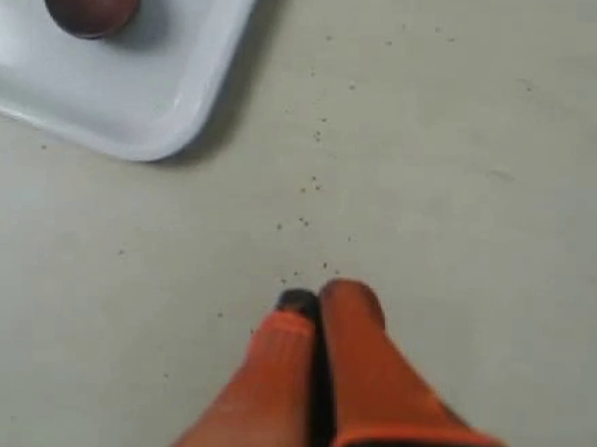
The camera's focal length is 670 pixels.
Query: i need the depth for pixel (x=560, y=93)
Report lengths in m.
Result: 0.286 m
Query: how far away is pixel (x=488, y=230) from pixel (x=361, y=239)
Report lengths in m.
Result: 0.054 m
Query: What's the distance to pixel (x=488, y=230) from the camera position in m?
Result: 0.286 m
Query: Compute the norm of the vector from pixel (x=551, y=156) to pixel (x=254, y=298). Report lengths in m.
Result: 0.141 m
